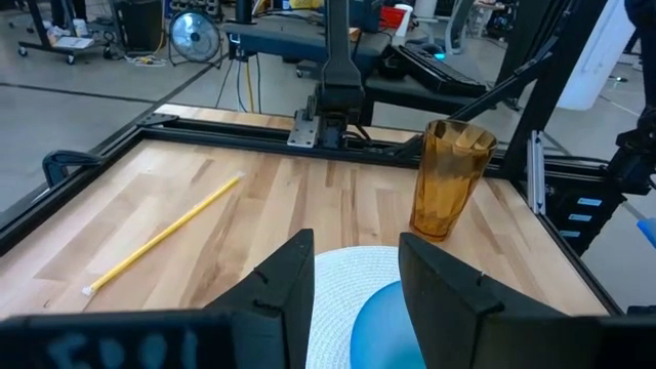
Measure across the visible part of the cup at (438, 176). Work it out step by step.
Actual size ≈ 7.3 cm
Edge pixels: (420, 167), (470, 192)
Size in pixels = √((470 - 420)² + (192 - 167)²) = 56 px
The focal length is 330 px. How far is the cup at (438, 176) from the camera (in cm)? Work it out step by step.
Depth = focal length · actual size / size in pixels = 330 · 7.3 / 56 = 43.0 cm
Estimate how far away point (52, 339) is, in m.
0.036
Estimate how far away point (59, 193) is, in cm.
45.7
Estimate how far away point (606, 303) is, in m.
0.413
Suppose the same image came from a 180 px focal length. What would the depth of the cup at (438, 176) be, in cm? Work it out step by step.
Depth = focal length · actual size / size in pixels = 180 · 7.3 / 56 = 23.5 cm
